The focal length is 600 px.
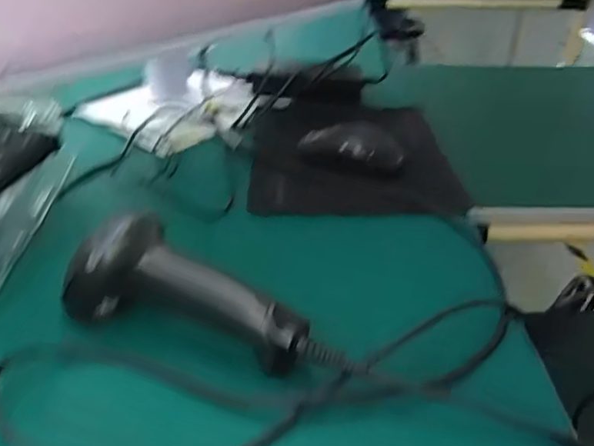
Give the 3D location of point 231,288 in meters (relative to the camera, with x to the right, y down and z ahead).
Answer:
(-0.040, 0.041, 0.376)

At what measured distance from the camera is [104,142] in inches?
25.87

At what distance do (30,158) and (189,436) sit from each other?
0.843ft

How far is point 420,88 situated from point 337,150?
0.529 meters

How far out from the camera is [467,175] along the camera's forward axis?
4.459 ft

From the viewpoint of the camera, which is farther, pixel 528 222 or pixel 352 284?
pixel 528 222

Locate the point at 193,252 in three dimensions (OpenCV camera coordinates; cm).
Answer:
(-9.4, 2.7, 55.4)

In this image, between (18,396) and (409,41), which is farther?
(409,41)

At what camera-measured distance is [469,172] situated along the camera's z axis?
4.439 ft

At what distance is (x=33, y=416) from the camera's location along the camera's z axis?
33.0 cm

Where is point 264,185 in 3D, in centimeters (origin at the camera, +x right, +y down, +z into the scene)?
(-3.2, -3.7, 59.5)

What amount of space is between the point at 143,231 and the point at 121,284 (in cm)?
3.6

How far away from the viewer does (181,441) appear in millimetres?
335

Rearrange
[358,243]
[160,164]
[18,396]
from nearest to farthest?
1. [18,396]
2. [358,243]
3. [160,164]

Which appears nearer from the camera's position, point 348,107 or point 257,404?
point 257,404

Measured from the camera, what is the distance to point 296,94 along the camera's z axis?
0.740 meters

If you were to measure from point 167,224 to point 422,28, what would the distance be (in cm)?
251.5

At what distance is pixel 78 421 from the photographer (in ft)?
1.088

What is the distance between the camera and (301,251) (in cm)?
54.9

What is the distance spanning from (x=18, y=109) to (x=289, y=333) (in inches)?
15.02

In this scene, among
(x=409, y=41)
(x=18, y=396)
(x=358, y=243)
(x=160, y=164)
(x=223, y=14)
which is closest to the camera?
(x=18, y=396)

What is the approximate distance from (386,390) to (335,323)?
212 mm

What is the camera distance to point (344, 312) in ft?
1.837
